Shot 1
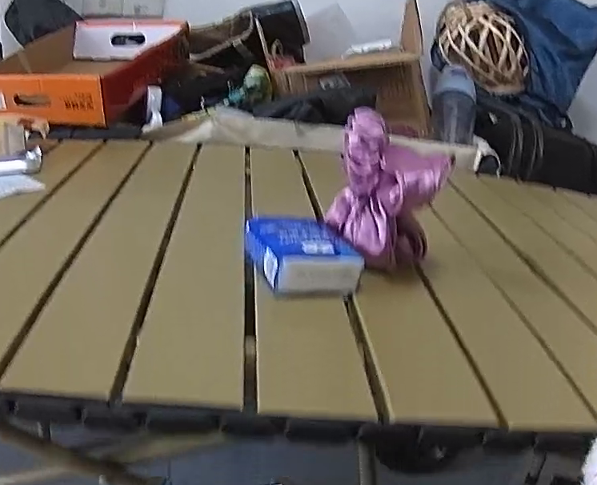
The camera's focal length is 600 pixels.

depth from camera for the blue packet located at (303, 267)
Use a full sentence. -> Along the camera's viewing axis, the blue packet located at (303, 267) is 35.3 centimetres out.
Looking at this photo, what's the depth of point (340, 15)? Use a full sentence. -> The image puts point (340, 15) at a depth of 111.4 centimetres.
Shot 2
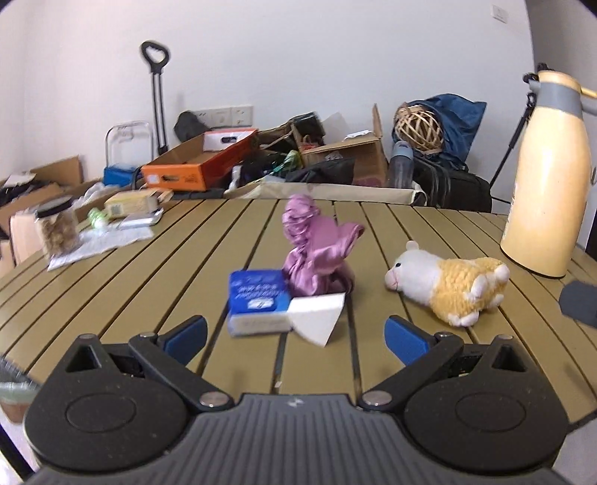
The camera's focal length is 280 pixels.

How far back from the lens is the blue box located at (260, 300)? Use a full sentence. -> The distance from the camera to the blue box located at (260, 300) is 23.7 centimetres.
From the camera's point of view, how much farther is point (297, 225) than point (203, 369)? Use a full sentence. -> From the camera, point (297, 225) is more distant than point (203, 369) by 4.3 centimetres.
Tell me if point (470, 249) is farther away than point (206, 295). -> yes
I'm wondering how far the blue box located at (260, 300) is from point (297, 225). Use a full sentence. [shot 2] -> The 3D distance between point (297, 225) and the blue box located at (260, 300) comes to 7.3 centimetres.
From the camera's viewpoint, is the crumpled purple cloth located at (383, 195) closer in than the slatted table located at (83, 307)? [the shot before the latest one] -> no
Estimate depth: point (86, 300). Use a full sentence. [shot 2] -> The range from the camera to point (86, 300) is 26.3 centimetres.
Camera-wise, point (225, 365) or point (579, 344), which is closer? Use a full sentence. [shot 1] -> Looking at point (225, 365) and point (579, 344), what sits nearer the lens is point (225, 365).
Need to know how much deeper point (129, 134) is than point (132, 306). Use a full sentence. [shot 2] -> The range offset of point (129, 134) beyond point (132, 306) is 81.7 centimetres.
